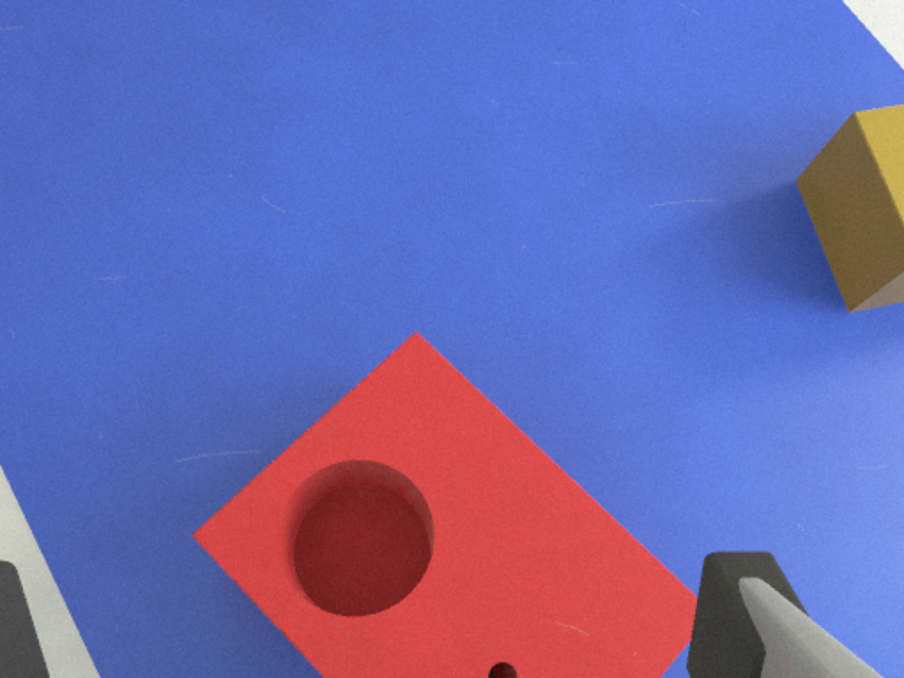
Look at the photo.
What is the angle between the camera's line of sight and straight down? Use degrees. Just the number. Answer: 22
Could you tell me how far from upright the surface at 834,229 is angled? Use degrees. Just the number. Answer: 0
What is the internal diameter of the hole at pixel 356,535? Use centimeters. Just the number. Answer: 4.0
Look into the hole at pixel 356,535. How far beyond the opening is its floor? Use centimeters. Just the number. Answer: 3.3
